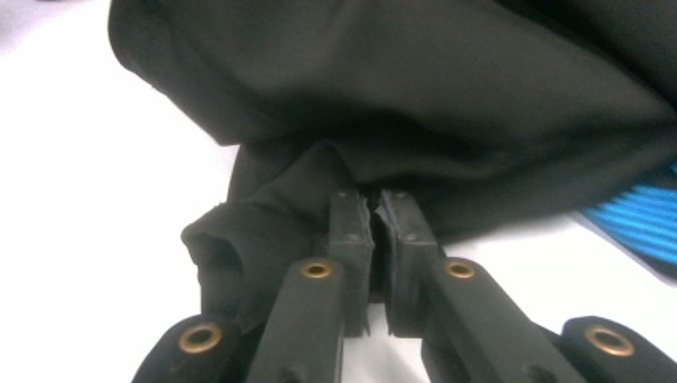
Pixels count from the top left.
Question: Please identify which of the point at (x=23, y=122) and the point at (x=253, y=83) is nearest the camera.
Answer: Looks like the point at (x=253, y=83).

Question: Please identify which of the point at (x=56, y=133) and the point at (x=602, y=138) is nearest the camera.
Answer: Looks like the point at (x=602, y=138).

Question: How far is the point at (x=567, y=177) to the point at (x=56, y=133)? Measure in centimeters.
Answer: I'd say 19 centimetres.

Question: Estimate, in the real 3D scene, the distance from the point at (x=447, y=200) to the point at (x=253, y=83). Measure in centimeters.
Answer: approx 7 centimetres

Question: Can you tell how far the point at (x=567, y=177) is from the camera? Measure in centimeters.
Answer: About 9 centimetres.

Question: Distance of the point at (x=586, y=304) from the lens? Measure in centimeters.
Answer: Close to 11 centimetres.

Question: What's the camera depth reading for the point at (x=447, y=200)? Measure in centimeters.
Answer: Depth: 10 centimetres.

